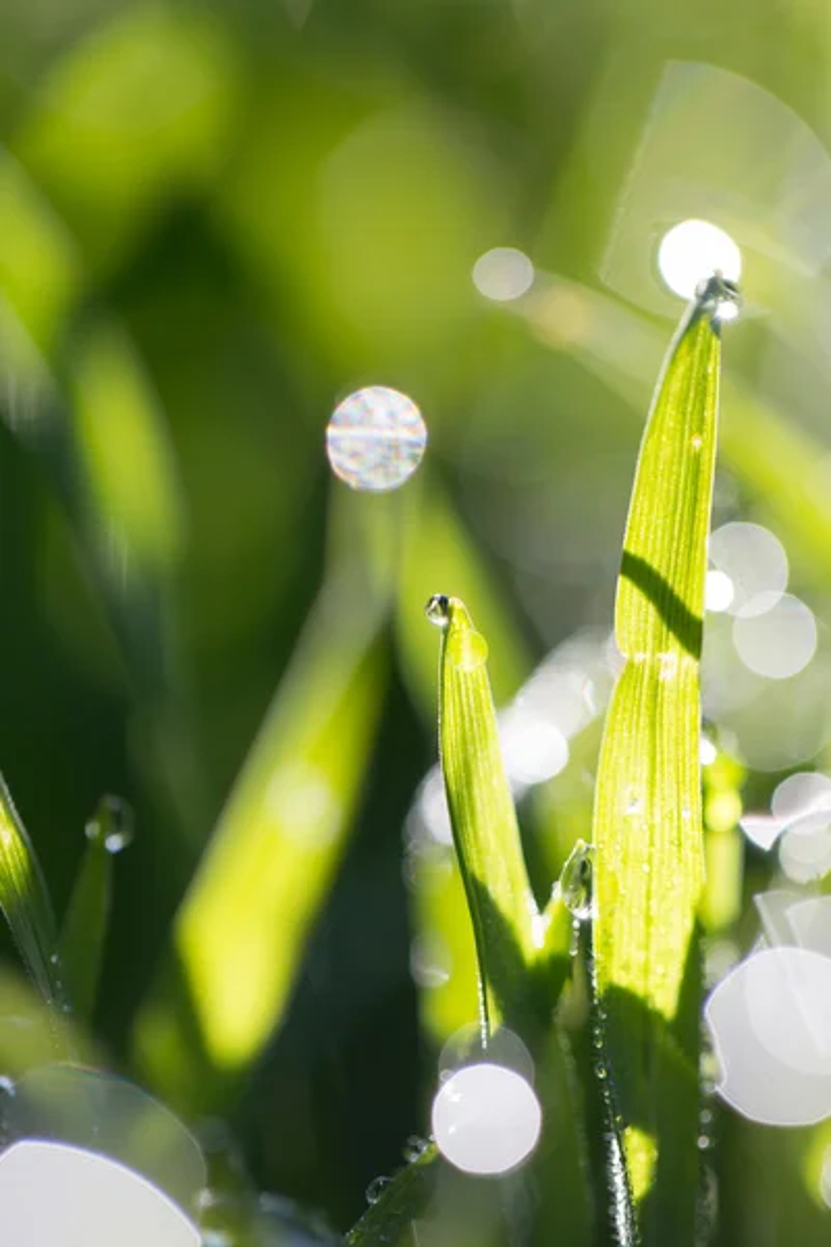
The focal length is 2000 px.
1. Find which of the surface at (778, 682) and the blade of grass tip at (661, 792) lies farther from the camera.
the surface at (778, 682)
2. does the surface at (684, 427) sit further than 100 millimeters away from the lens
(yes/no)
no
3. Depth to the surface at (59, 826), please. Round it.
12 centimeters
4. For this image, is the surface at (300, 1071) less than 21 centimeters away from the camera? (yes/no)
yes
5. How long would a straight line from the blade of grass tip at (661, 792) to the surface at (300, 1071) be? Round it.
3 centimeters
